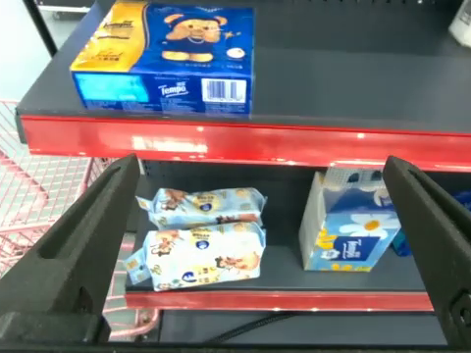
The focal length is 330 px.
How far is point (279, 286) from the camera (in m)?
0.645
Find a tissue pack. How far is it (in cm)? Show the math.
Position in the image: (163, 62)
Edges: (79, 53), (251, 63)
Apparent size = sqrt((251 - 79)^2 + (63 - 53)^2) = 172 px
Physical size: about 15.9 cm
Distance = focal length * physical size / apparent size = 330 * 15.9 / 172 = 30.5 cm
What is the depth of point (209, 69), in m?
0.282
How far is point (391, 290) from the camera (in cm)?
64.8
